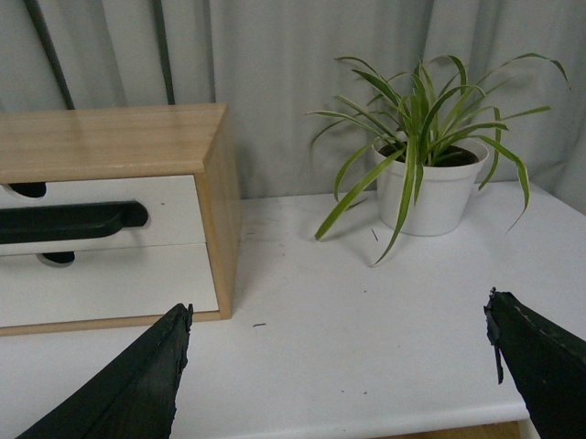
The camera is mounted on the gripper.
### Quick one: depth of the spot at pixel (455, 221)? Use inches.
I'd estimate 23.9 in.

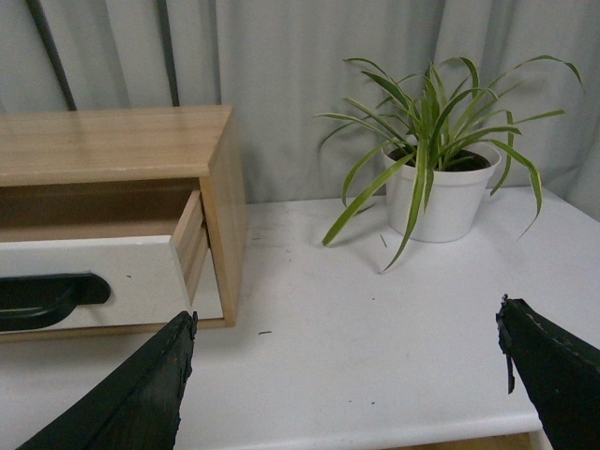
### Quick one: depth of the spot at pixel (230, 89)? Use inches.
I'd estimate 23.6 in.

